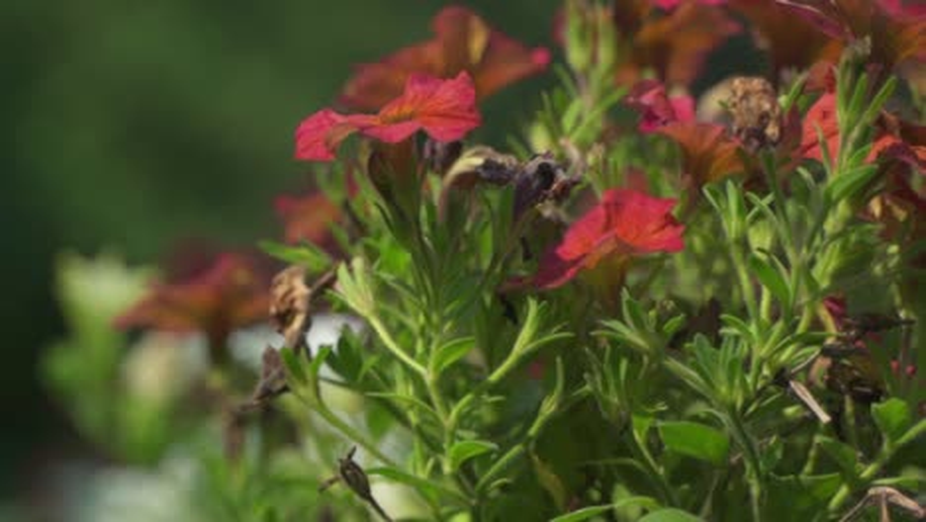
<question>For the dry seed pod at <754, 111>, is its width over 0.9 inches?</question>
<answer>No</answer>
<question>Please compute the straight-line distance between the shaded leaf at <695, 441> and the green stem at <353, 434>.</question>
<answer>Around 4.2 inches</answer>
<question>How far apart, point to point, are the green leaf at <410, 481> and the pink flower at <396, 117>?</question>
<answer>Around 3.8 inches</answer>
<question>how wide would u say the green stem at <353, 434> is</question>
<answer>Around 0.1 inches</answer>
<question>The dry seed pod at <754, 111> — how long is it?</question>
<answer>Around 0.7 inches</answer>
